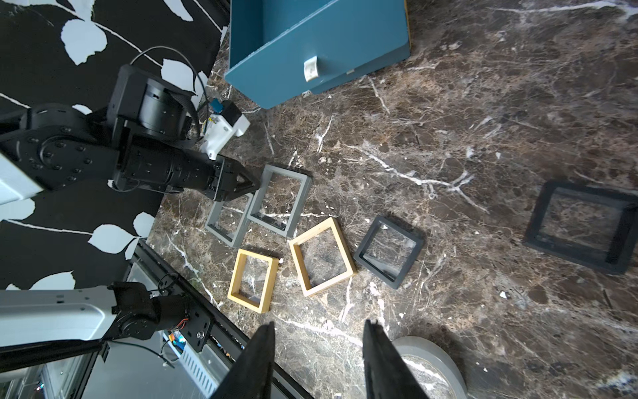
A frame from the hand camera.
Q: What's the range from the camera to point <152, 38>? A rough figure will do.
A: ~0.58 meters
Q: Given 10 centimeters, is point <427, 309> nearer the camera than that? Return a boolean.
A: false
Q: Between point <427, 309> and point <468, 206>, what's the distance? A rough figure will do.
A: ~0.13 meters
